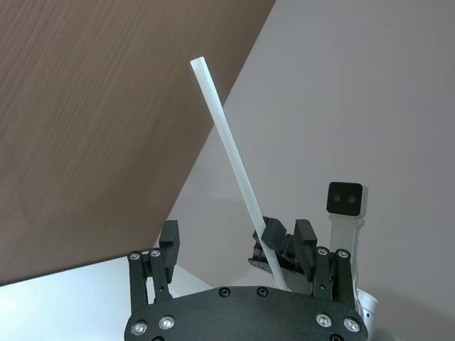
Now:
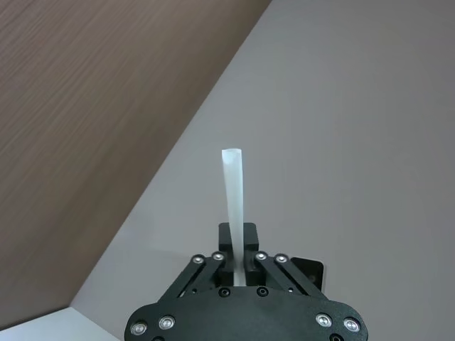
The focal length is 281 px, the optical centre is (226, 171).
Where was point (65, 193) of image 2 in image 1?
[131, 149]
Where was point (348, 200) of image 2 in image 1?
[411, 135]
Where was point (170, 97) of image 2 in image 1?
[213, 51]
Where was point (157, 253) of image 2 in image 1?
[219, 202]
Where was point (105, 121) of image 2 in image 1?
[154, 81]
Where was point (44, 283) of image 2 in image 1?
[128, 227]
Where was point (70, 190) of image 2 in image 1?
[134, 146]
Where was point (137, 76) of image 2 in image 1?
[176, 33]
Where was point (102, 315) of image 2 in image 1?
[178, 257]
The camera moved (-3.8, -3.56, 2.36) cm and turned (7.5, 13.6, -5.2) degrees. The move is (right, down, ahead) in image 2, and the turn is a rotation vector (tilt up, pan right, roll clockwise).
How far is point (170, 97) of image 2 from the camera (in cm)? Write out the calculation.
Same point in image 1: (213, 51)
Lens distortion: small
Corrected for the turn = (213, 51) rotated by (-7.5, -13.6, 5.2) degrees = (156, 86)
Parallax in x = 156 - 170 = -14 px
Pixels from centre = 156 - 226 = -70 px
Depth = (focal length × move right - pixels from centre × move ahead) / parallax = (281 × (-3.8) - (-70) × 2.36) / (-14) = (-1067.8 - (-165.2)) / (-14) = -902.6 / (-14) = 64.5 cm
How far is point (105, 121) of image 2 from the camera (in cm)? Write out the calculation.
Same point in image 1: (154, 81)
Lens distortion: small
Corrected for the turn = (154, 81) rotated by (-7.5, -13.6, 5.2) degrees = (89, 105)
Parallax in x = 89 - 105 = -16 px
Pixels from centre = 89 - 226 = -137 px
Depth = (focal length × move right - pixels from centre × move ahead) / parallax = (281 × (-3.8) - (-137) × 2.36) / (-16) = (-1067.8 - (-323.32)) / (-16) = -744.48 / (-16) = 46.5 cm
